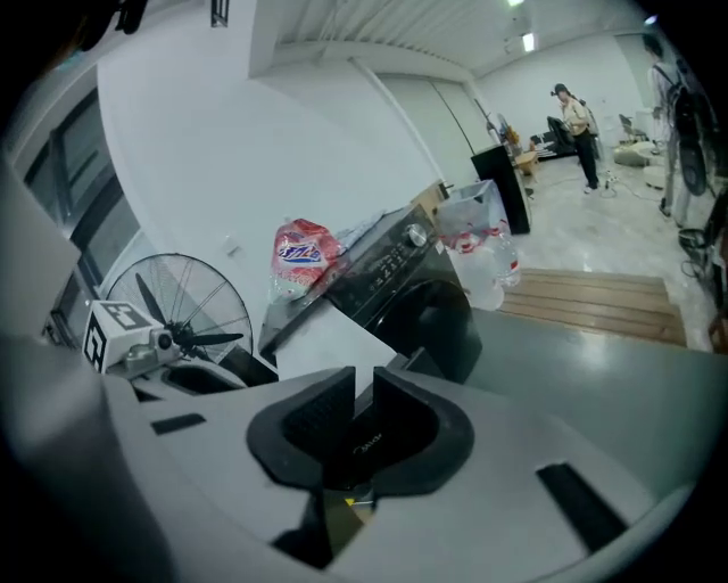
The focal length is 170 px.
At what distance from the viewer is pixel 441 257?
0.54 metres

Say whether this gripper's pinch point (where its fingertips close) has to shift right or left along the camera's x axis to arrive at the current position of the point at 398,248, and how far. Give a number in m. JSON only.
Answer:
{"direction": "right", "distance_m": 0.101}

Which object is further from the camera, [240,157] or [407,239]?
[240,157]

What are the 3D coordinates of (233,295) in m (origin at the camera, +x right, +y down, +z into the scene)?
(-0.623, 0.041, 0.713)

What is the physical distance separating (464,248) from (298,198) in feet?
3.70

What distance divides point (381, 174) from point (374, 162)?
12.6 cm

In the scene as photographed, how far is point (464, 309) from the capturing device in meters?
0.59

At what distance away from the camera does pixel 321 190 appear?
1.11 m

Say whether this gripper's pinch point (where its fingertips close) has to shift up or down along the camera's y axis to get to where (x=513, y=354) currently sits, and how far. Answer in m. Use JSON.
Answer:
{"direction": "down", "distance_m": 0.300}

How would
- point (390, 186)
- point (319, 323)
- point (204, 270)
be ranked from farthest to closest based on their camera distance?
point (390, 186)
point (204, 270)
point (319, 323)

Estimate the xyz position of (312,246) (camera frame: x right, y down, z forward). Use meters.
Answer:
(-0.152, -0.120, 0.492)

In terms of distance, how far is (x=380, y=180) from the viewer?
1.32m

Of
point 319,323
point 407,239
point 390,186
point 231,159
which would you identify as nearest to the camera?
point 319,323

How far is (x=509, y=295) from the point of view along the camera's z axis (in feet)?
3.47

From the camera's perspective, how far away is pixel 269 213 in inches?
37.91

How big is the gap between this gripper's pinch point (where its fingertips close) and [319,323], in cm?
26.5

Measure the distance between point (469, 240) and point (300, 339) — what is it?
4.068 feet

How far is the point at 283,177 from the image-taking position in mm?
975

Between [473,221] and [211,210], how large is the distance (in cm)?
195.8

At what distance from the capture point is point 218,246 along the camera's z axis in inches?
32.88

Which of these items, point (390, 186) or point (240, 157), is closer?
point (240, 157)

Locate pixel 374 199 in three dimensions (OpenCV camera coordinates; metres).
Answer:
(0.094, -0.713, 1.314)

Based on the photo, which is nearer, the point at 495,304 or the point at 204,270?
the point at 204,270

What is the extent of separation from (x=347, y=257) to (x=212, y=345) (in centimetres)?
82.0

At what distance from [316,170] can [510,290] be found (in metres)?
1.70

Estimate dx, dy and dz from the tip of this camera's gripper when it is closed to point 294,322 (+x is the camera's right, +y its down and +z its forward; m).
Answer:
(-0.150, 0.028, 0.264)

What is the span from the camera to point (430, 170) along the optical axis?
1620 millimetres
